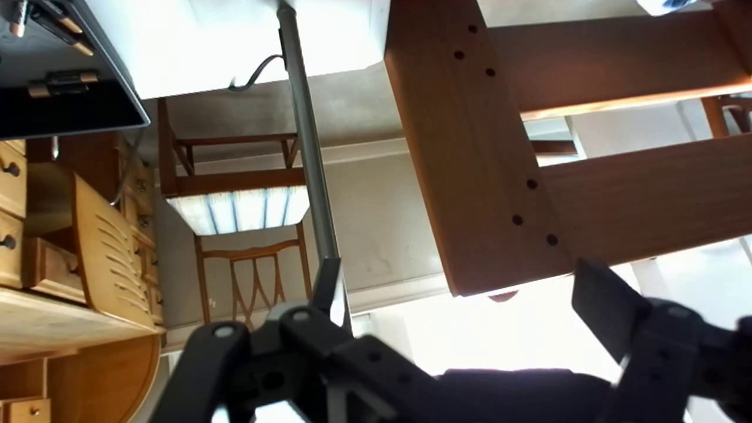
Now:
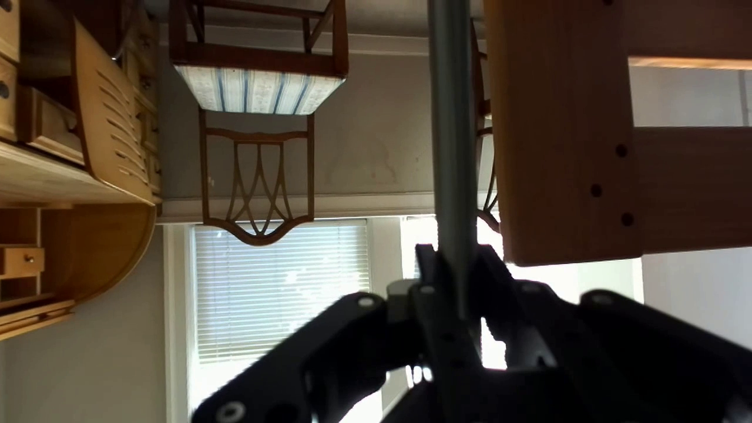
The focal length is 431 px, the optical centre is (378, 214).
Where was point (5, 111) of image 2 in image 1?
[11, 261]
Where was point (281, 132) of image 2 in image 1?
[274, 244]
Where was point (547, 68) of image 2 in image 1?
[451, 130]
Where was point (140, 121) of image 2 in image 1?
[140, 256]
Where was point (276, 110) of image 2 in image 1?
[265, 224]
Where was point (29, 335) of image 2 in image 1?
out of view
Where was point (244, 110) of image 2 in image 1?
[236, 230]
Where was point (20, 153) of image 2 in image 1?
[24, 298]
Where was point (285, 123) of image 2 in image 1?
[276, 235]
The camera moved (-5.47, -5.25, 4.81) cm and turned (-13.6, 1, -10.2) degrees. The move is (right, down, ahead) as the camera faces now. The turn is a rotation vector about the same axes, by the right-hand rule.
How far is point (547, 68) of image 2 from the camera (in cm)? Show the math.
Match in image 1: (451, 130)
Lens distortion: small
Corrected for the turn = (451, 130) rotated by (13.6, -1, 10.2) degrees = (473, 33)
Disparity in x = 473 - 547 = -74 px
Pixels from centre = 473 - 378 = 95 px
Depth = (focal length × move right - pixels from centre × move ahead) / disparity = (431 × (-5.47) - 95 × 4.81) / (-74) = (-2357.57 - 456.95) / (-74) = -2814.52 / (-74) = 38.0 cm
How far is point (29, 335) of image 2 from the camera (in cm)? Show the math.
Match in image 1: out of view, so can't triangulate
Estimated depth ≈ 153.6 cm
